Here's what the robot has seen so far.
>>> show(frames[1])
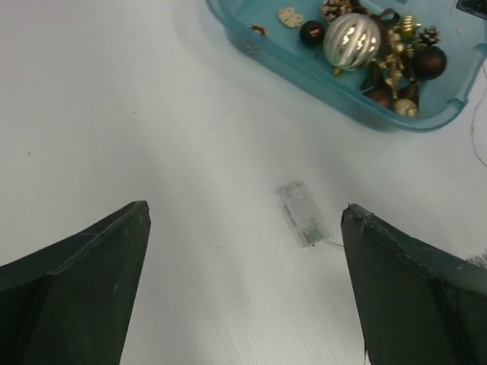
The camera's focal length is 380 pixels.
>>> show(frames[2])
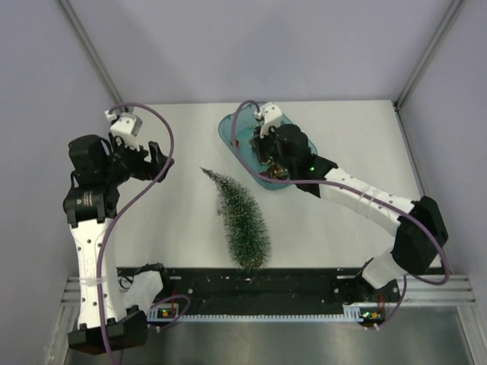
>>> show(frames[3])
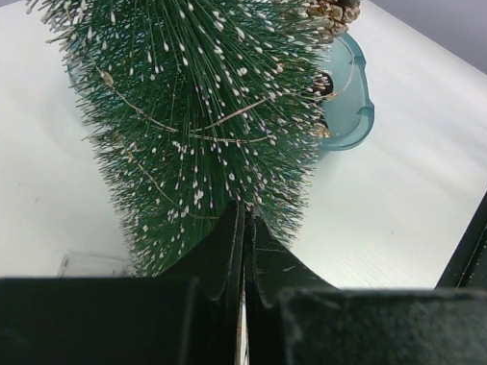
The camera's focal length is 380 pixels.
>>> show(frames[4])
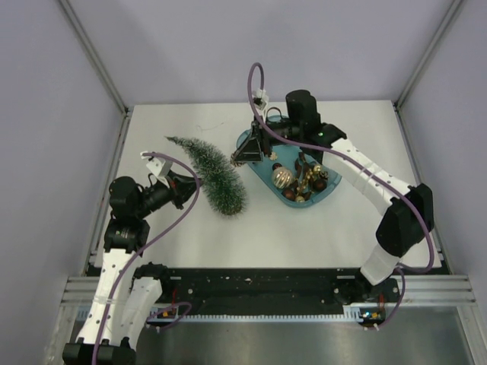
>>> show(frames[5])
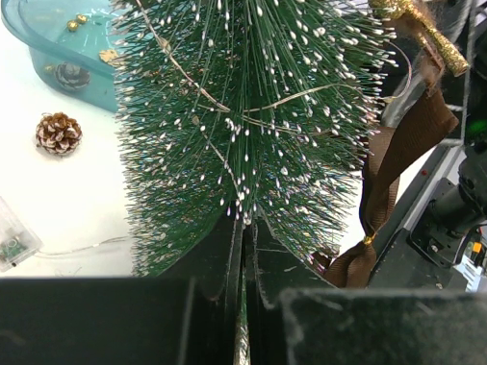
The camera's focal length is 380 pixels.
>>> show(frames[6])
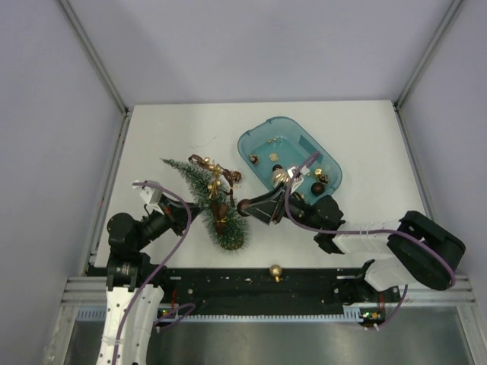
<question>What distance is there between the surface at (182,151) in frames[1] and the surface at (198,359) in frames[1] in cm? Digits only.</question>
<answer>24.8</answer>
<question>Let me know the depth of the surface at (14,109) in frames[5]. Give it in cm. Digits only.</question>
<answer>40.4</answer>
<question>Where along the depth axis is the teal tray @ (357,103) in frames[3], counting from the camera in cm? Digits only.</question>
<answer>49.5</answer>
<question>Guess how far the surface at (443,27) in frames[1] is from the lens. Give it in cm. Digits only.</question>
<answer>54.1</answer>
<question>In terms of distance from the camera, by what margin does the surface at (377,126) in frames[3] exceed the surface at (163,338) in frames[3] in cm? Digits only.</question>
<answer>54.0</answer>
